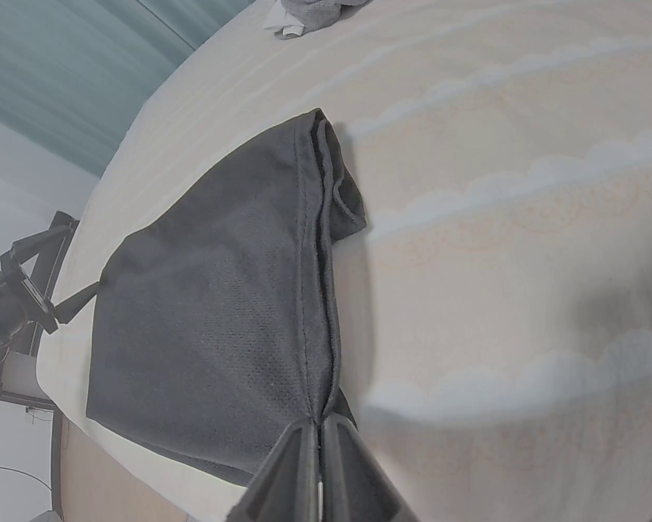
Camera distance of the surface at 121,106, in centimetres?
143.6 cm
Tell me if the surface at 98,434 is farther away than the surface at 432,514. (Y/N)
Y
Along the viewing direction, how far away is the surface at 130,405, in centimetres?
16.1 cm
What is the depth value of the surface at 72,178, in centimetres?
178.2 cm
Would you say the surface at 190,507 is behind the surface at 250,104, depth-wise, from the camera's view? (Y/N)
N
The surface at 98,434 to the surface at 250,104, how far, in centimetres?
41.6 cm
